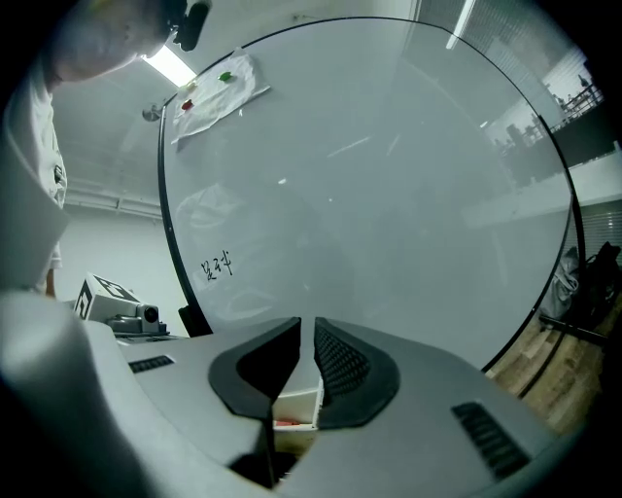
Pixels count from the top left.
[request] Is the distance from the camera to pixel (190, 215) greater than the distance to pixel (429, 277)? (yes/no)
[reply] yes
[request] Assess if pixel (186, 270) is at a larger distance from the camera than pixel (377, 167). (yes/no)
[reply] yes
[request] Depth to pixel (273, 241), please.
[reply] The depth is 14.9 cm.
[request] Report the depth value at pixel (275, 250).
[reply] Somewhere near 14.9 cm.
[request] Range to pixel (282, 136)?
[reply] 14.9 cm from the camera.
[request] Based on this photo, what's the distance between pixel (275, 250) and pixel (273, 241)?
[reply] My estimate is 0.9 cm.
